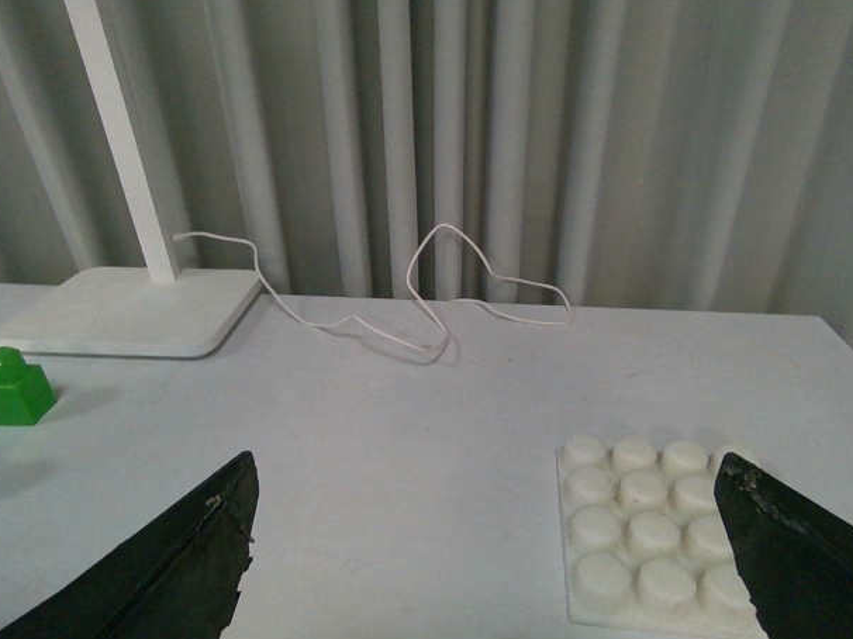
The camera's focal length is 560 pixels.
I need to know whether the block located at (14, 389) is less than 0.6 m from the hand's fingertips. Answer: Yes.
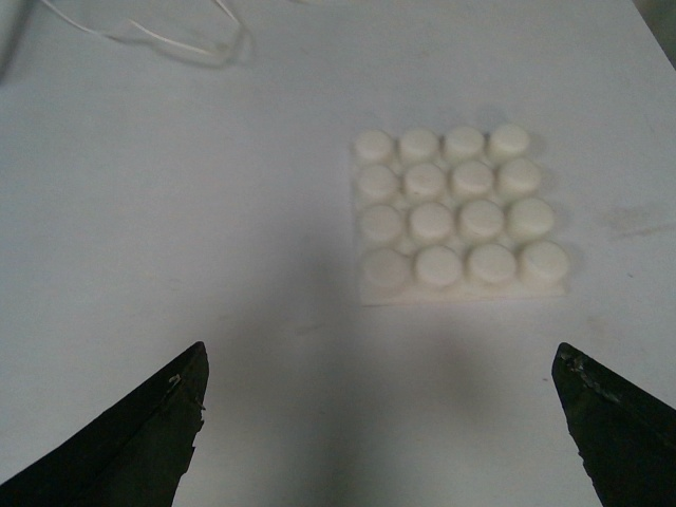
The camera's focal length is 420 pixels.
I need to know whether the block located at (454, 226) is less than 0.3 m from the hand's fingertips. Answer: Yes.
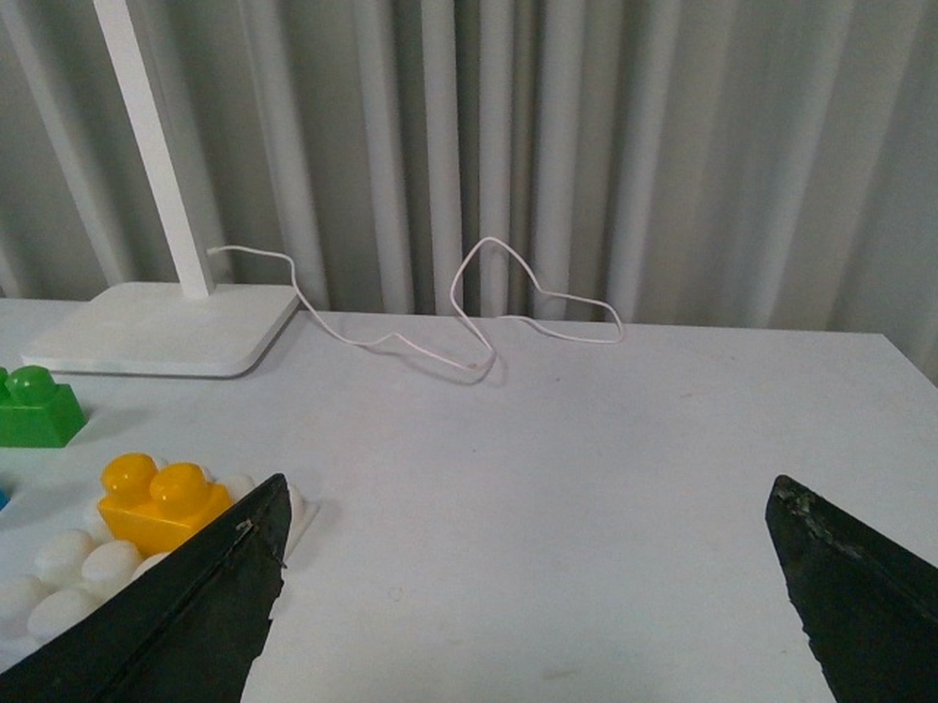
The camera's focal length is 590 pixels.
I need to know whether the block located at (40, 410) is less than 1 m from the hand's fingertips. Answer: Yes.
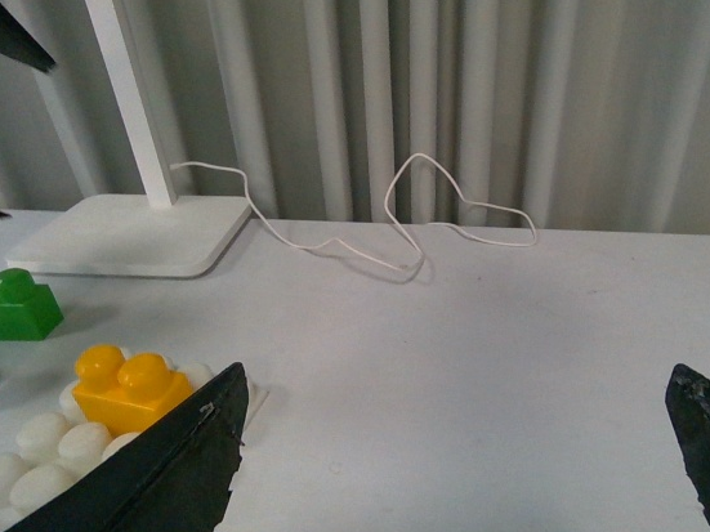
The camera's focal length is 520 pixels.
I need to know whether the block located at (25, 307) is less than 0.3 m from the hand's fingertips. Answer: No.
